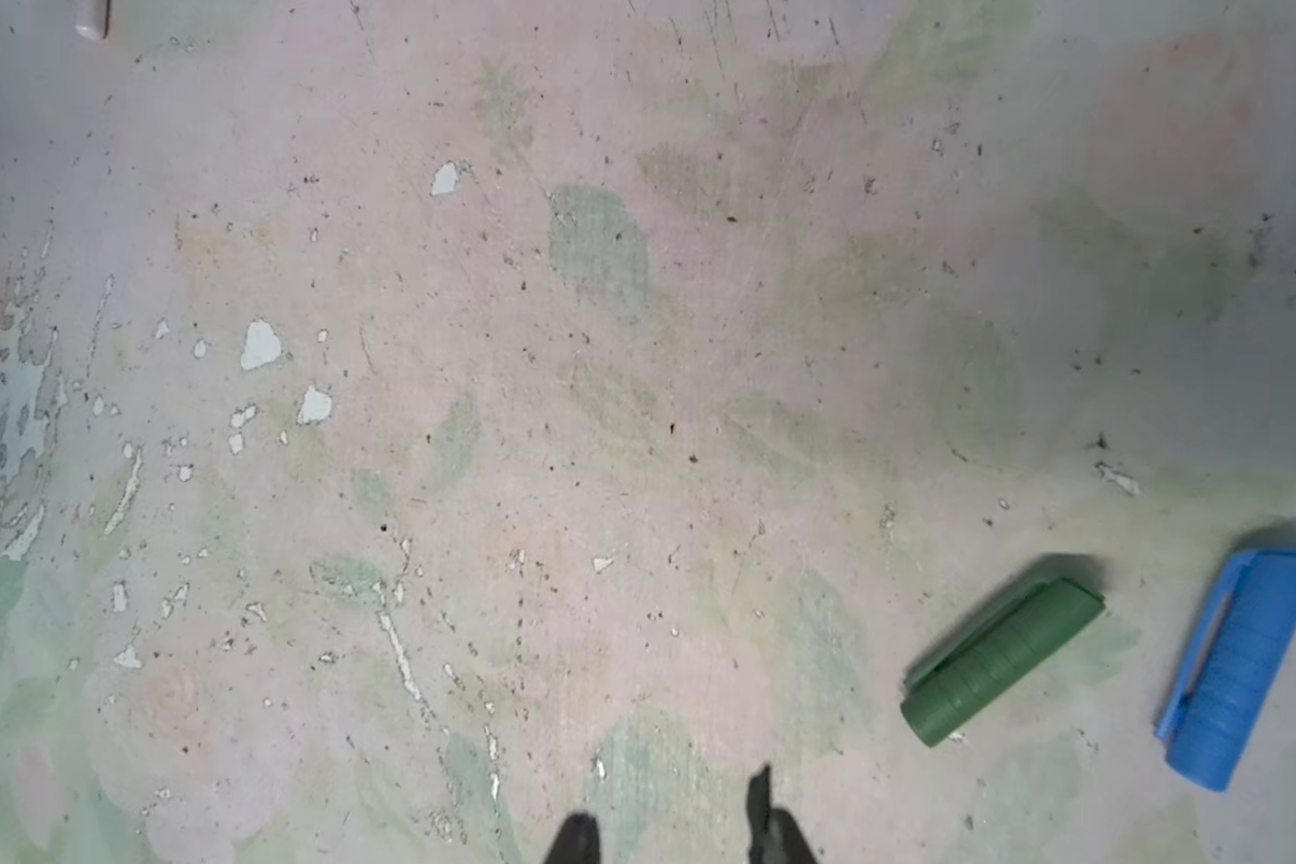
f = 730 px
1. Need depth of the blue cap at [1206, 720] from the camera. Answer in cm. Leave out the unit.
17.6
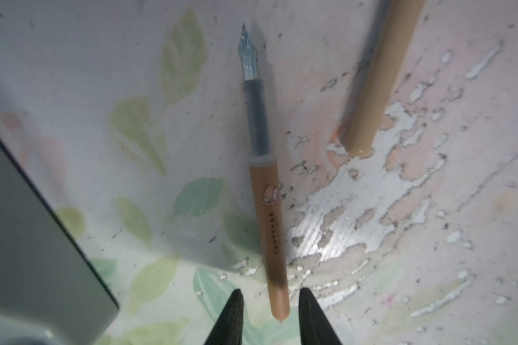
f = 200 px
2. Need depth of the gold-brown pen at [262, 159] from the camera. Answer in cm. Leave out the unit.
8.2
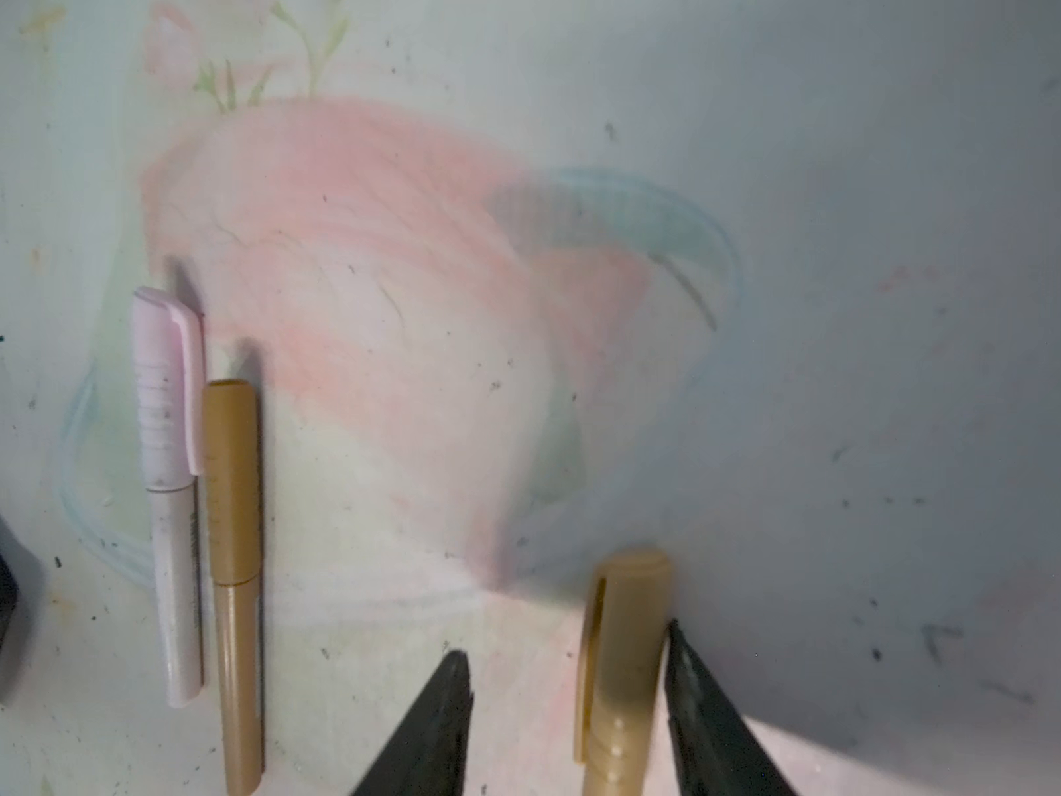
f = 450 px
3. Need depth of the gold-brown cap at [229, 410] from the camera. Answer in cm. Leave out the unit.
12.6
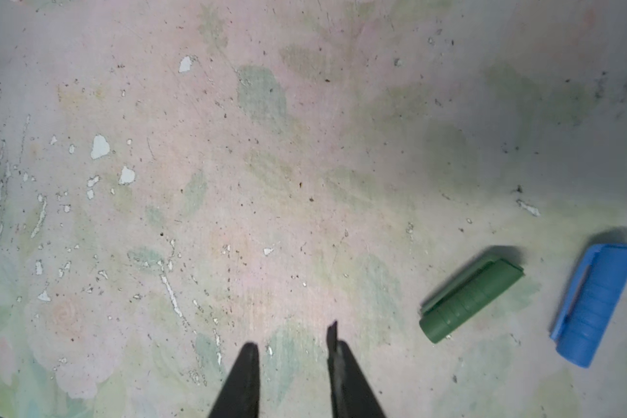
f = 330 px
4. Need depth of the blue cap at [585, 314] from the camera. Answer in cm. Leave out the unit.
15.4
